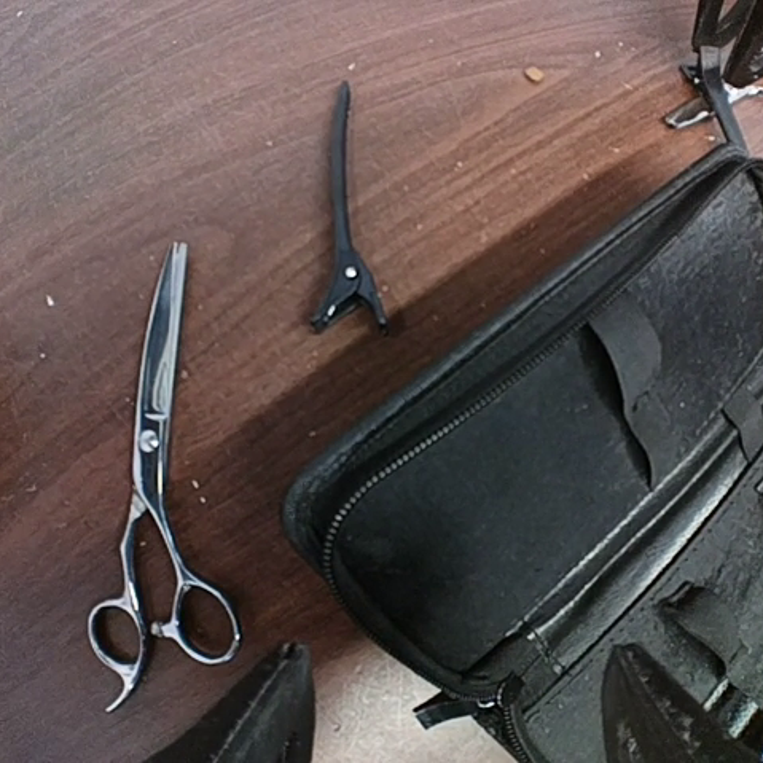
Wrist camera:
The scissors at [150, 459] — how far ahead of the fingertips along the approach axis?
Still 7.2 cm.

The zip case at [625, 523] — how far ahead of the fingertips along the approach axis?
Still 8.3 cm.

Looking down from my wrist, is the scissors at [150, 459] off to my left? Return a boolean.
true

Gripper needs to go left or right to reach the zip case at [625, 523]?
Pretty sure it's right.

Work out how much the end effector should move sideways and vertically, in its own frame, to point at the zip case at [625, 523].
Move the gripper 5.9 cm to the right and 2.8 cm down.

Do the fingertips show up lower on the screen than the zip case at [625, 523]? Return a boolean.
True.

